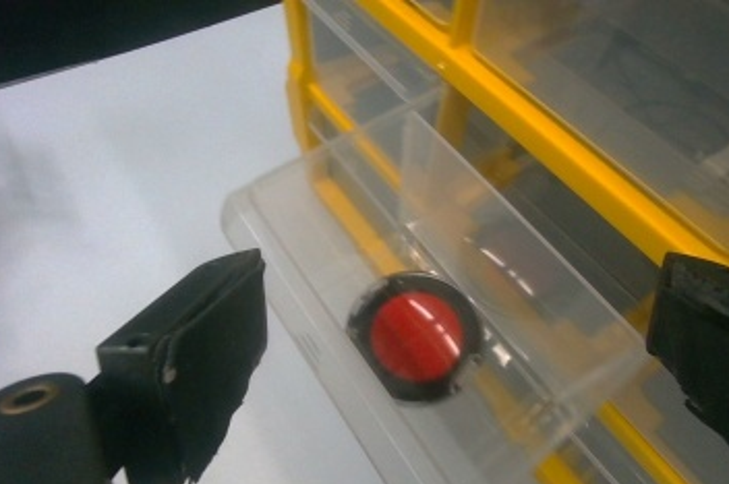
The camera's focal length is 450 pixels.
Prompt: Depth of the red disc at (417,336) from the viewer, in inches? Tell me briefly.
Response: From the viewpoint of this photo, the red disc at (417,336) is 7.8 inches away.

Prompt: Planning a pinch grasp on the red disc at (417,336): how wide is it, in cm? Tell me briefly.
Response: The red disc at (417,336) is approximately 4.0 centimeters in width.

